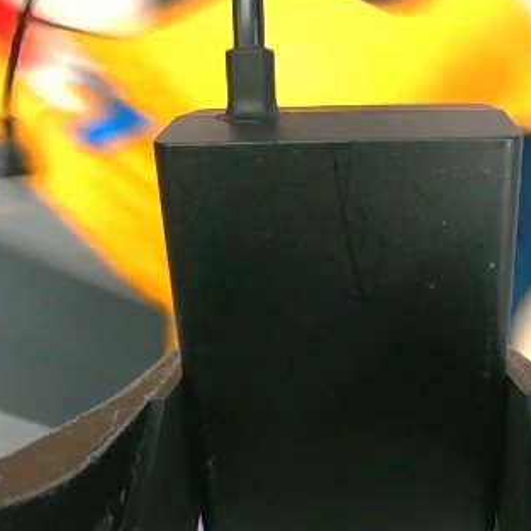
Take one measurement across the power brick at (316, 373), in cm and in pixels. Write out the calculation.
Actual span ~ 5.5 cm
Endpoints: (181, 376), (504, 369)
Span in the image = sqrt((504 - 181)**2 + (376 - 369)**2) = 323 px
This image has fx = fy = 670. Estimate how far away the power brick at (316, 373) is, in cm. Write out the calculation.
Distance from the camera = focal length * actual span / span in the image = 670 * 5.5 / 323 = 11.4 cm
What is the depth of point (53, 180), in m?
0.49
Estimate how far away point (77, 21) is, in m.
0.43
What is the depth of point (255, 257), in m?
0.10
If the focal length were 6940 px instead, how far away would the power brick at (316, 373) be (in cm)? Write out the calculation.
Distance from the camera = focal length * actual span / span in the image = 6940 * 5.5 / 323 = 118.2 cm
